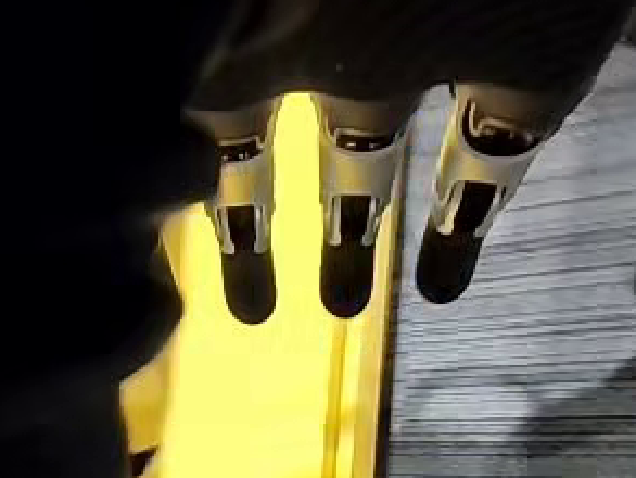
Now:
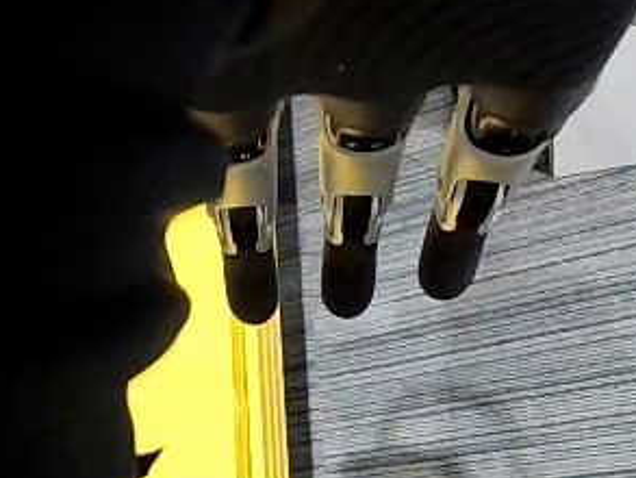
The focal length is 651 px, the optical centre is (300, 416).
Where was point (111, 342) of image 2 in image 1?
on the gripper
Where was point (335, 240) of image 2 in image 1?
on the gripper
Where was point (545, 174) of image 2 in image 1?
out of view
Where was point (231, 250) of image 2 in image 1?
on the gripper
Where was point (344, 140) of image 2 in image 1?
on the gripper
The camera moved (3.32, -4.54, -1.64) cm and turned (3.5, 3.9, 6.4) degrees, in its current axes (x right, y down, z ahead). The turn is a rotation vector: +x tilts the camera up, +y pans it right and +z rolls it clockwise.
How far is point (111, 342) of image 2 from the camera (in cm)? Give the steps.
Match in image 1: it moves with the camera, so can't triangulate
Depth by eye ≈ 5.6 cm
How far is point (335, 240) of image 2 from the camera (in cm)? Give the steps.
Match in image 1: it moves with the camera, so can't triangulate
Depth by eye ≈ 16.7 cm
